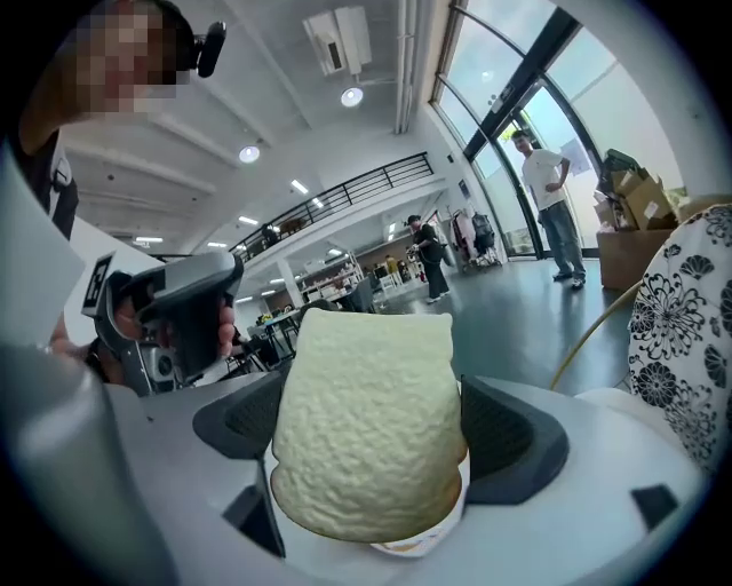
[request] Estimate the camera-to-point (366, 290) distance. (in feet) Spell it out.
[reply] eight feet
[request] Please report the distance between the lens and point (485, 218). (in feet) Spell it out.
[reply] nine feet
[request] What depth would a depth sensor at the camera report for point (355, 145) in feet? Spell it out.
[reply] fourteen feet
